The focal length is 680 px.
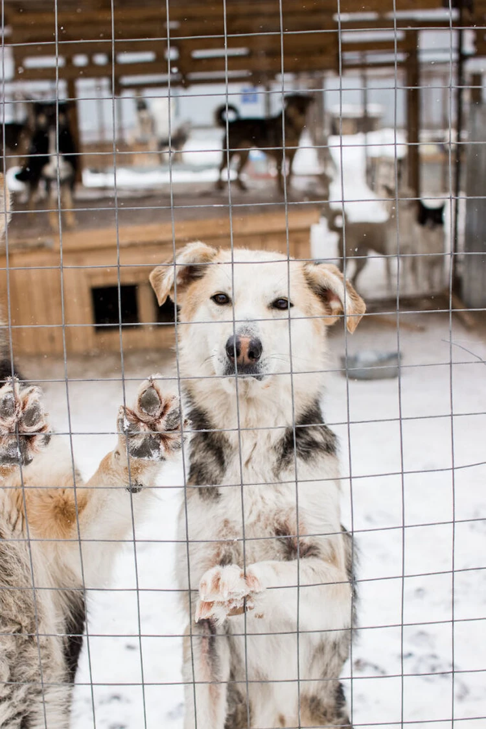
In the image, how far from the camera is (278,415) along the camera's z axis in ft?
7.88

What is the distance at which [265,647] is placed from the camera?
236 centimetres

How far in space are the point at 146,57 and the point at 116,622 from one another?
8217 millimetres

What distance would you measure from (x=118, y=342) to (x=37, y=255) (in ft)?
3.76

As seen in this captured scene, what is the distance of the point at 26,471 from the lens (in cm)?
246

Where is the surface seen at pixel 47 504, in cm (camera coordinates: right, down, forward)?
(-70, 50, 242)

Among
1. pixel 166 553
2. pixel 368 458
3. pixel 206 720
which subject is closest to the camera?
pixel 206 720

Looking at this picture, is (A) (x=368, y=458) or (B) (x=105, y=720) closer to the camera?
(B) (x=105, y=720)

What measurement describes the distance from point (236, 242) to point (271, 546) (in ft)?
15.3

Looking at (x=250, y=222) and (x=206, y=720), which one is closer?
(x=206, y=720)

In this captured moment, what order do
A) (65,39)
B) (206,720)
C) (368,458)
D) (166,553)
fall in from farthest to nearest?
(65,39) > (368,458) > (166,553) > (206,720)

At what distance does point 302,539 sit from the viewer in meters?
2.27

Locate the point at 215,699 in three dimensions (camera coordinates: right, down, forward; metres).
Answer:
(-0.09, 1.11, 2.25)

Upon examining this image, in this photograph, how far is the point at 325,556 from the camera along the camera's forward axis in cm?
226

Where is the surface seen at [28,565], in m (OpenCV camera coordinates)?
(-0.77, 0.72, 2.45)

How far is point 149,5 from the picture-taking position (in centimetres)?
729

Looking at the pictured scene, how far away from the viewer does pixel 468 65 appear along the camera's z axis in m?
8.34

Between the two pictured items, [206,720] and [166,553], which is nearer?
[206,720]

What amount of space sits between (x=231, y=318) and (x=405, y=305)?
6480 millimetres

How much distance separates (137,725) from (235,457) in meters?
1.15

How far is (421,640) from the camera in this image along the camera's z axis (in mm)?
2918

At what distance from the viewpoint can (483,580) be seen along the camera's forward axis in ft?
10.5

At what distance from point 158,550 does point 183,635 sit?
139 centimetres
